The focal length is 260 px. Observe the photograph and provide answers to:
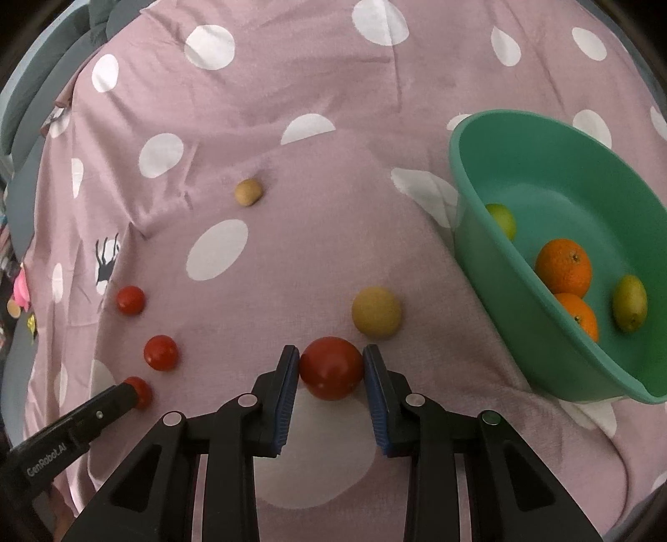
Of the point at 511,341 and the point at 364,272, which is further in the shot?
the point at 364,272

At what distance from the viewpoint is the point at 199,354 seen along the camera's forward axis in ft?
0.53

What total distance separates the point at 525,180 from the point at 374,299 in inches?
6.64

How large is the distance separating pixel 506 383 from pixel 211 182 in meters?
0.29

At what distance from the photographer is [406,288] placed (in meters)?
0.14

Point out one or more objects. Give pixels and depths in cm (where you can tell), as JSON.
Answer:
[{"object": "tan round fruit", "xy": [376, 312], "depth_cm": 12.9}, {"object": "larger red tomato", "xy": [332, 367], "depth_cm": 10.6}, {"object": "green bowl", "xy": [471, 175]}, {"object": "smaller tan fruit", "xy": [248, 192], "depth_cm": 22.8}]

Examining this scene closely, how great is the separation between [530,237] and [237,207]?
267mm

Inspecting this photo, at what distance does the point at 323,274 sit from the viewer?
0.17 metres

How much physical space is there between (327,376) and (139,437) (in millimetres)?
169

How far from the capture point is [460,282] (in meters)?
0.11

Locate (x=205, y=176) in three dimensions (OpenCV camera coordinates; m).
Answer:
(-0.139, -0.120, 0.239)

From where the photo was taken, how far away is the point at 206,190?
239 mm

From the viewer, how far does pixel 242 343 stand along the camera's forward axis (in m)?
0.16

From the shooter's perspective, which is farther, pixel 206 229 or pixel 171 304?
pixel 206 229

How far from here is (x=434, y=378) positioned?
110 mm

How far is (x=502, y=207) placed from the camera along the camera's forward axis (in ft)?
0.44

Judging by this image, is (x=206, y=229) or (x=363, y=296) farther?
(x=206, y=229)

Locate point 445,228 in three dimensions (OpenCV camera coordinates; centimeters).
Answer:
(6.9, -3.5, 14.4)
